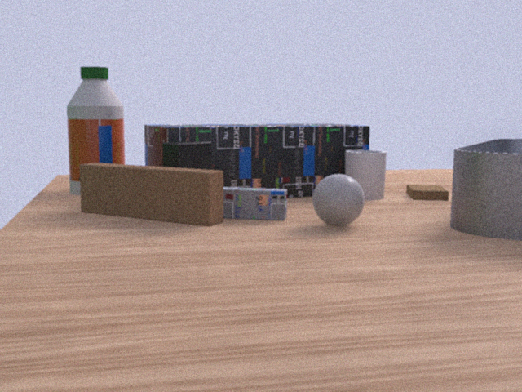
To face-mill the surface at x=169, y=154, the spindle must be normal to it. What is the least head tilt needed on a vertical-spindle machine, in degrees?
90 degrees.
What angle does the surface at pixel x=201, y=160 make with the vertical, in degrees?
0 degrees.
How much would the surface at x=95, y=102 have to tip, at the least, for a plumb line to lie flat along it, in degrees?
31 degrees.
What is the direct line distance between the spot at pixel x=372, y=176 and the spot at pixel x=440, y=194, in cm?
7.5 cm.
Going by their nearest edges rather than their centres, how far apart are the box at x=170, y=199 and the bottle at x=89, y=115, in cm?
9.0 cm.
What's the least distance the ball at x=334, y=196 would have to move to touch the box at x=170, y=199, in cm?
7.5 cm.
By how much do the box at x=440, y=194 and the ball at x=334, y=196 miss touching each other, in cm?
15.6 cm.
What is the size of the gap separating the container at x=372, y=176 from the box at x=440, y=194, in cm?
2.9 cm.
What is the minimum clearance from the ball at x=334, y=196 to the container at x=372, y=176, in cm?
12.9 cm.
